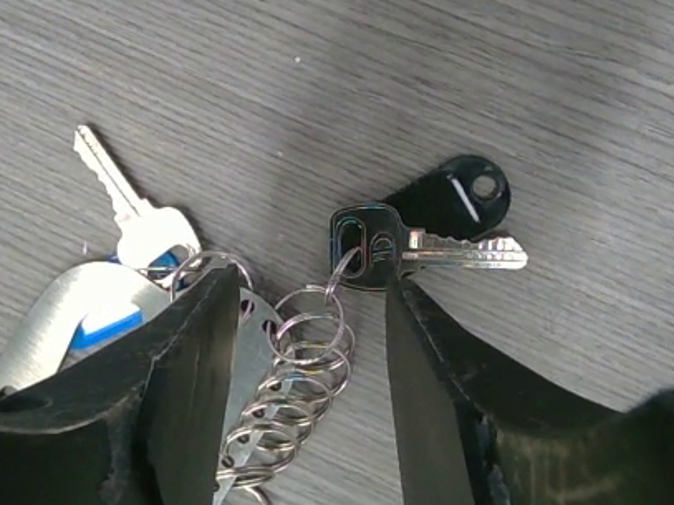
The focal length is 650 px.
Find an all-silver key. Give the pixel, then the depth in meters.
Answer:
(128,207), 0.186 meters

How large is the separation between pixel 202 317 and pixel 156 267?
3.22 inches

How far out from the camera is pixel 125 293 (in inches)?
7.53

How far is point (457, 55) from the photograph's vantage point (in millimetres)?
166

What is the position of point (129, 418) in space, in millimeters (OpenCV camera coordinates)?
(-22, 18, 70)

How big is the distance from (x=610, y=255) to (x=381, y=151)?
66 mm

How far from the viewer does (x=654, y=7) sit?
0.515 ft

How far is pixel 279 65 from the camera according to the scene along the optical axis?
17.2 centimetres

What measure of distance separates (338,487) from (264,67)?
4.94 inches

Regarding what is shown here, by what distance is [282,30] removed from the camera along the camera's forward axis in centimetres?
17.0

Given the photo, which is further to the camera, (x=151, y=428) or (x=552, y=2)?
(x=552, y=2)

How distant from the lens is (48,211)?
191mm

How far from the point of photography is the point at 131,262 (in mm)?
189

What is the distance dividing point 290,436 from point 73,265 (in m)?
0.08

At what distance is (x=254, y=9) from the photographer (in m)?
0.17

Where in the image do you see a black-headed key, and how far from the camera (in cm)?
[371, 237], 17.6 cm

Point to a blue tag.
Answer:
(111, 331)

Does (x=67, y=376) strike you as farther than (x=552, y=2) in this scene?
No

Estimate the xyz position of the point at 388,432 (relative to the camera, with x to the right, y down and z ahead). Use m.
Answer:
(0.015, 0.052, 0.193)

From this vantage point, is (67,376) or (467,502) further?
(67,376)
